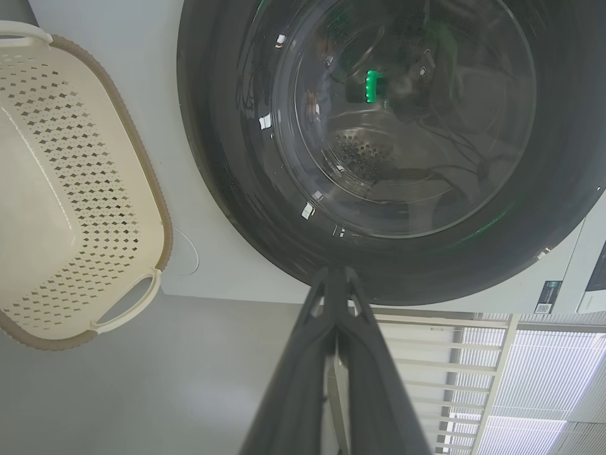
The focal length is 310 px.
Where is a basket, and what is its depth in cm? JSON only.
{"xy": [57, 223], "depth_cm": 40.4}
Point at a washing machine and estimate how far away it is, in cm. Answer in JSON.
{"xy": [449, 144], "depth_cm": 34.9}
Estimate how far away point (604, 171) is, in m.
0.29
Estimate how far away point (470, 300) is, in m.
0.46
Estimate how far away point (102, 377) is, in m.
0.46
